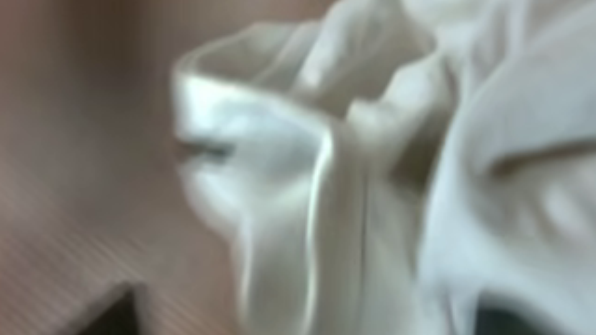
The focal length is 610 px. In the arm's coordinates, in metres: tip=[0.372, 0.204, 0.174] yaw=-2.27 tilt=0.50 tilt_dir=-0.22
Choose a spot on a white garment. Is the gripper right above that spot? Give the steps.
White garment: at (485, 151)
Going straight down, the gripper lands at: (419, 180)
Gap right in the picture ≈ 0.026 m
Gap up in the picture ≈ 0.014 m
Picture right, in the arm's axes = (cos(yaw), sin(yaw)) = (cos(-2.27), sin(-2.27)) = (-0.644, -0.765)
Picture up, in the arm's axes = (-sin(yaw), cos(yaw)) = (0.765, -0.644)
Move = gap right * picture right + gap up * picture up = 0.026 * (-0.644, -0.765) + 0.014 * (0.765, -0.644) = (-0.006, -0.029) m
New position = tip + move = (0.372, 0.204) + (-0.006, -0.029) = (0.366, 0.175) m
Distance to move = sqrt((-0.006)^2 + (-0.029)^2) = 0.030 m
Lined up (within 0.02 m)? 0.030 >= 0.02, so no
